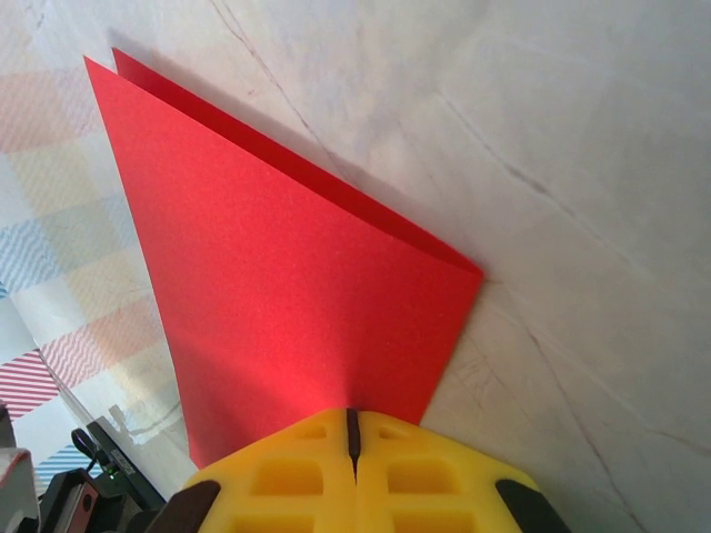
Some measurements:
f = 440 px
Assess if the spot at (23, 396) is at a larger distance from the camera than the spot at (553, 441). (Y/N) Y
Assess if the spot at (424, 473) is at a larger distance from the camera than the spot at (136, 89). (Y/N) N
Assess if the spot at (152, 164) is at a larger distance from the camera than the spot at (133, 483). (Y/N) N
